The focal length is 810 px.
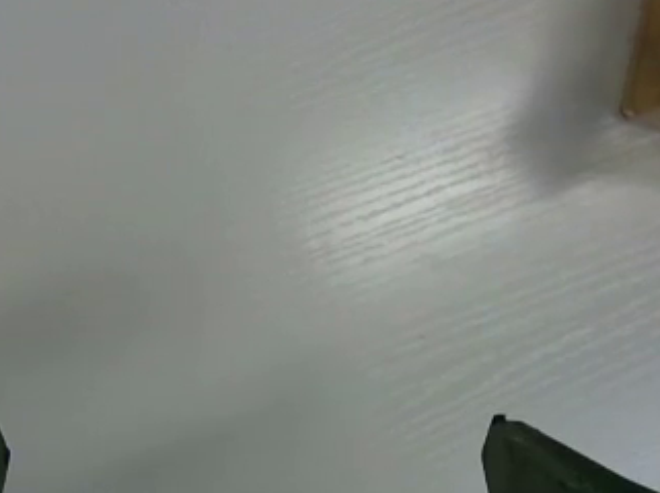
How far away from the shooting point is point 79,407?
264 millimetres

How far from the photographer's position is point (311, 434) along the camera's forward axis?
0.895ft

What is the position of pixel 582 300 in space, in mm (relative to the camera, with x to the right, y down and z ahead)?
(87, 20, 285)

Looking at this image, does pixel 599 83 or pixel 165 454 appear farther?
pixel 599 83

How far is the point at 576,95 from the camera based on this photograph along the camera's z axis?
0.943 feet

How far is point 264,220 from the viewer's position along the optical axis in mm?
274

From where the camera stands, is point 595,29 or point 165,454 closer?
point 165,454

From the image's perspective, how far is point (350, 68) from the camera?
0.917 ft

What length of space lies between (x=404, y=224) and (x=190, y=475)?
11.3cm

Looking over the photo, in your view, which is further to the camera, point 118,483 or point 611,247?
point 611,247

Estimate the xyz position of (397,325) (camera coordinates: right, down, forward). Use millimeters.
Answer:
(23, 28, 278)

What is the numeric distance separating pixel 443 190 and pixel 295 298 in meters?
0.063

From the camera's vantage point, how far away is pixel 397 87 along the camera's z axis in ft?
0.922

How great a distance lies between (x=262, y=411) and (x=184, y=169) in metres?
0.086

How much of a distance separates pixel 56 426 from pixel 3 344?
0.033 metres

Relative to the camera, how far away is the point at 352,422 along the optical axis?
0.274 meters

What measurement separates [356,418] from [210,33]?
138mm

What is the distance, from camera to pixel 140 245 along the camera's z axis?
26.9 centimetres

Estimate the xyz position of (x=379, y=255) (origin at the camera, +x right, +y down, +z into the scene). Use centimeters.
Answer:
(1.6, 0.4, 27.8)

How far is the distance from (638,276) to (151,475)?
18.2 centimetres

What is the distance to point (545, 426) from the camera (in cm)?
28.2
